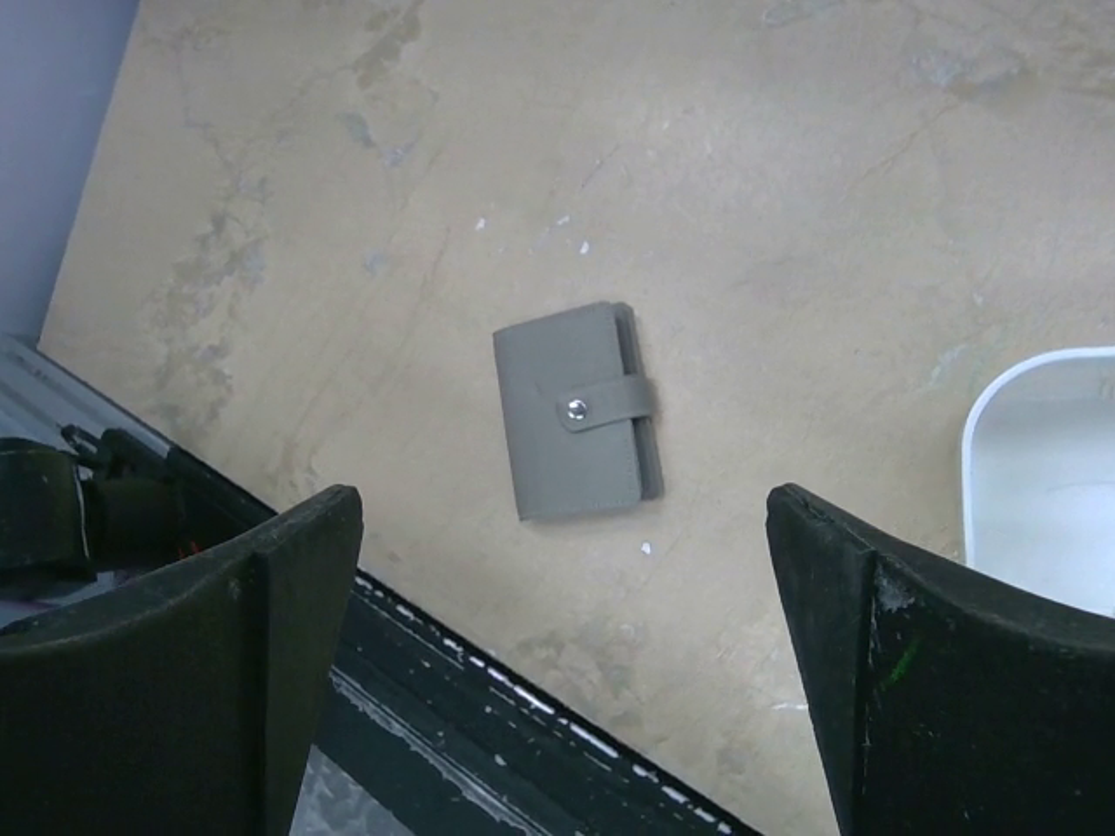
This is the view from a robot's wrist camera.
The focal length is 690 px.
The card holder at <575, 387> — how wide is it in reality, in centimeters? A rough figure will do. Something like 8cm.
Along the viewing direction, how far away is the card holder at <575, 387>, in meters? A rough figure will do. Looks like 0.35m.
